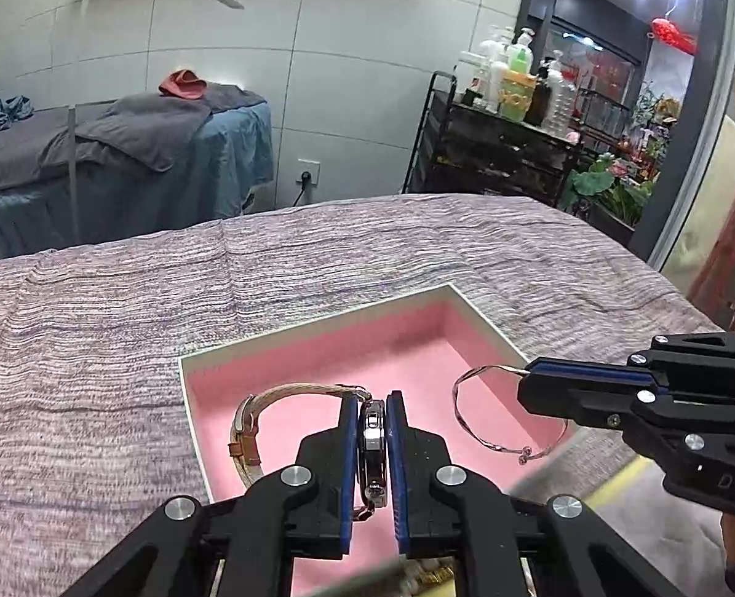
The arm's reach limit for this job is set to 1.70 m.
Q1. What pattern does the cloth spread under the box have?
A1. It has thin, uneven streaky stripes.

Q2. Who's farther from the camera here, the open box at pixel (x=307, y=347) or the wristwatch at pixel (x=373, y=449)?
A2. the open box

Q3. What's the range from the camera to point (x=566, y=230)? Roughly is fine.
A3. 50 centimetres

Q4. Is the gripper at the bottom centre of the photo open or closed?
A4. It is closed on the watch held between its jaws.

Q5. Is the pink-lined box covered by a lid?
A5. No, it isn't.

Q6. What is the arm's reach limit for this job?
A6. 1.70 m

